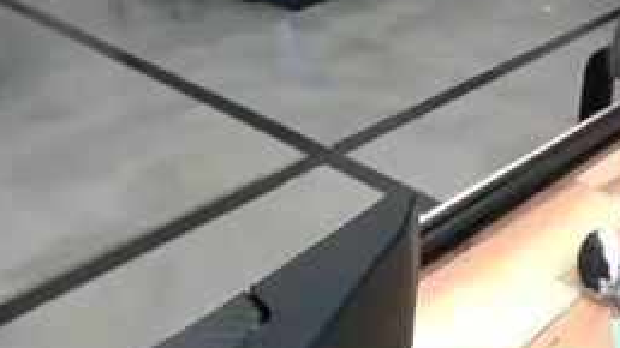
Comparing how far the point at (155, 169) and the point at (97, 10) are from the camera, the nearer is the point at (155, 169).
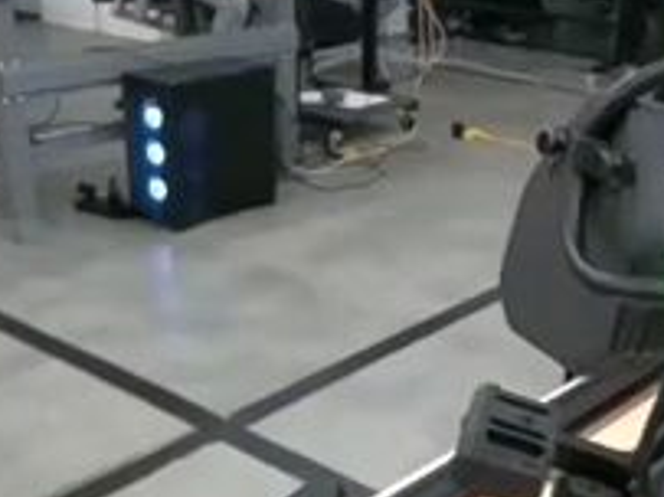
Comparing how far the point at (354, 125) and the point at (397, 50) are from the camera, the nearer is the point at (354, 125).
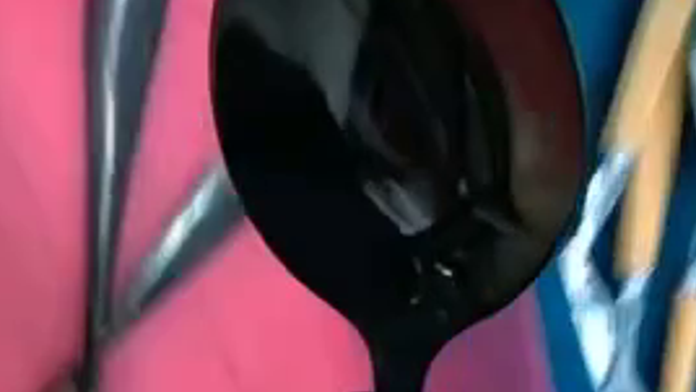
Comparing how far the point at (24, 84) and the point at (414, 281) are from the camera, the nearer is the point at (414, 281).
